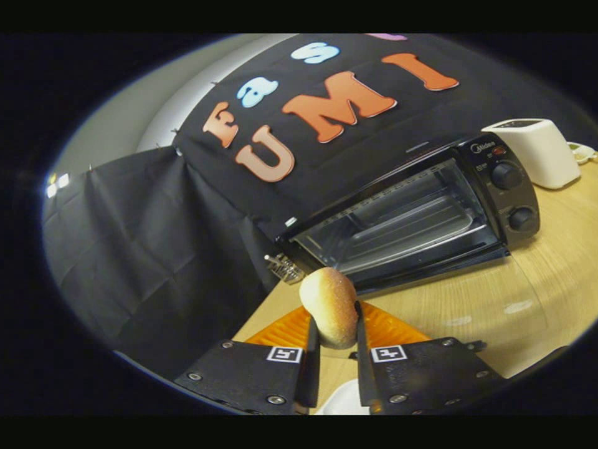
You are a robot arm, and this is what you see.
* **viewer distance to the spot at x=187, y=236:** 35.8 in.
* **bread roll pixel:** x=329, y=306
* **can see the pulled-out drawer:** NO.
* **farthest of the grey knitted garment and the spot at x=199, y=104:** Not visible.
